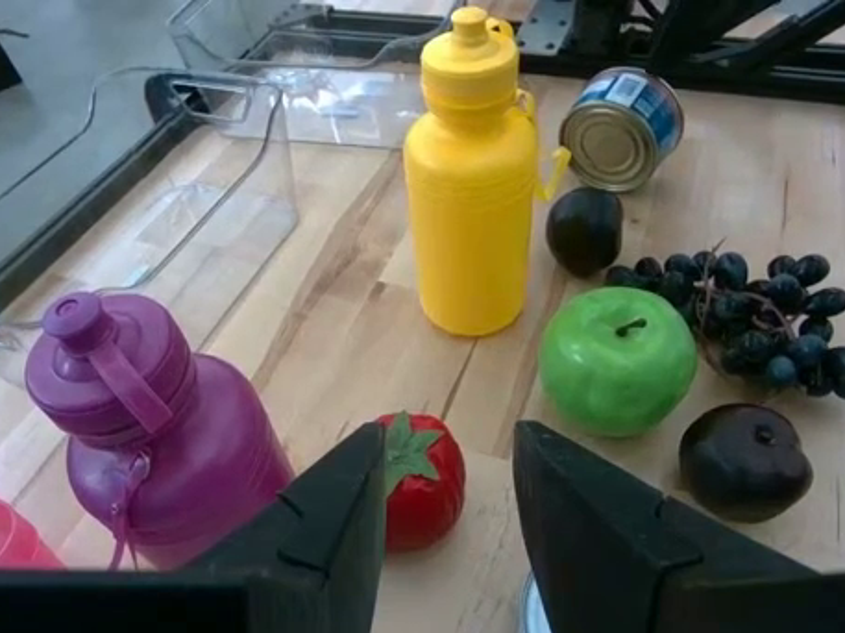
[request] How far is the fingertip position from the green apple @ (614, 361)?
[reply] 21.2 cm.
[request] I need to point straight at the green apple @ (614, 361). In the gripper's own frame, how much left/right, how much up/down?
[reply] Right 9.7 cm / down 5.7 cm.
